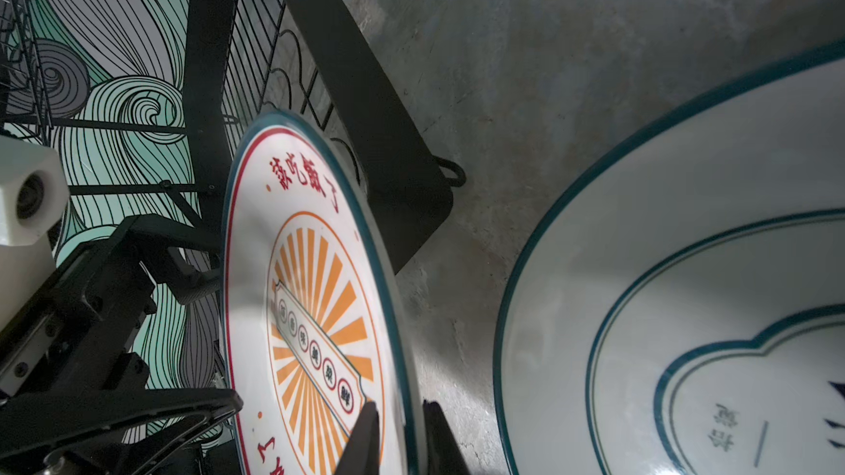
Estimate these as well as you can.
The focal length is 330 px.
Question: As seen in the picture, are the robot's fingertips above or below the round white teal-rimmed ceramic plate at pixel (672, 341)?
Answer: below

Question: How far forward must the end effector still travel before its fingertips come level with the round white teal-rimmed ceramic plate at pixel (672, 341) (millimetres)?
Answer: 27

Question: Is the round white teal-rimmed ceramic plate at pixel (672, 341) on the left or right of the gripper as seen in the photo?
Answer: right

